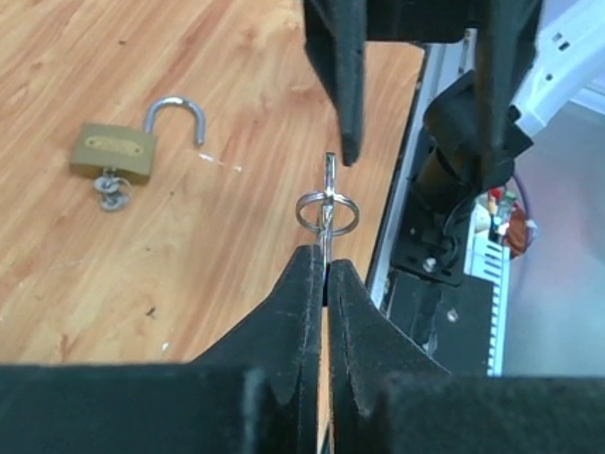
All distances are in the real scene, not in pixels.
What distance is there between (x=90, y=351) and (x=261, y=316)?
39.8 centimetres

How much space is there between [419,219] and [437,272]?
0.192 ft

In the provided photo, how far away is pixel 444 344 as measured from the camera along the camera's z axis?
53.2cm

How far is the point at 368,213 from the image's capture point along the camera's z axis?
23.47 inches

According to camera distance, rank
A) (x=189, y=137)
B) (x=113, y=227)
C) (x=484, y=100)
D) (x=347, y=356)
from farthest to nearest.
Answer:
(x=189, y=137) → (x=113, y=227) → (x=484, y=100) → (x=347, y=356)

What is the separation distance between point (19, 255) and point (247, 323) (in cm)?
44.4

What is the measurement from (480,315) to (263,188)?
0.766 feet

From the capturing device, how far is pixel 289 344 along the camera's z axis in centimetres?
8.8

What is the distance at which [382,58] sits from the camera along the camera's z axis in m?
0.73

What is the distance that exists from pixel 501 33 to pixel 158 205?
42.3 cm

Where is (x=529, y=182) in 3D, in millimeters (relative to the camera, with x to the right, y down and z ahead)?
(256, -50, 675)

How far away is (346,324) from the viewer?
96 mm

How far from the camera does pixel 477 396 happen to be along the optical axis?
34 mm

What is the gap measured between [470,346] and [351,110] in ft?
1.37

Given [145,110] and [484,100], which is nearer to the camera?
[484,100]

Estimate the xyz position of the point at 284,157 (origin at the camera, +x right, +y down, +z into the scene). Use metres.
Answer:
(-0.018, -0.070, 0.609)

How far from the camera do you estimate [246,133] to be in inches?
24.16

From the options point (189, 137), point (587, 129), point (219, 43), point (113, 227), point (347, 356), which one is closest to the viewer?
point (347, 356)

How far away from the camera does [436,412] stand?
0.110 feet

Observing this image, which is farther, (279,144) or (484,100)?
(279,144)

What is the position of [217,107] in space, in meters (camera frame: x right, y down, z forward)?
(-0.086, -0.123, 0.624)

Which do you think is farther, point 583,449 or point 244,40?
point 244,40

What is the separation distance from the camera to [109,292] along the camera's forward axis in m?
0.49
